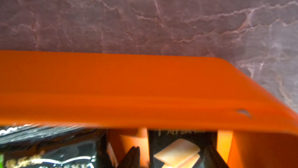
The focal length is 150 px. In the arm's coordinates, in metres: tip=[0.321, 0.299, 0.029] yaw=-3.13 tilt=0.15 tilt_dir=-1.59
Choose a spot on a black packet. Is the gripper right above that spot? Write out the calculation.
Black packet: pixel (178, 155)
Going straight down, the gripper lands at: (170, 155)
Error right in the picture ≈ 0.005 m
Error up in the picture ≈ 0.000 m
Picture right, in the arm's axes = (cos(yaw), sin(yaw)) = (cos(-3.13), sin(-3.13)) = (-1.000, -0.012)
Picture up, in the arm's axes = (-sin(yaw), cos(yaw)) = (0.012, -1.000)
Move = error right * picture right + error up * picture up = 0.005 * (-1.000, -0.012) + 0.000 * (0.012, -1.000) = (-0.005, 0.000) m
Target = tip + move = (0.321, 0.299) + (-0.005, 0.000) = (0.316, 0.299) m
Distance to move = sqrt((-0.005)^2 + 0.000^2) = 0.005 m
Lined up (within 0.02 m)? 0.005 < 0.02, so yes
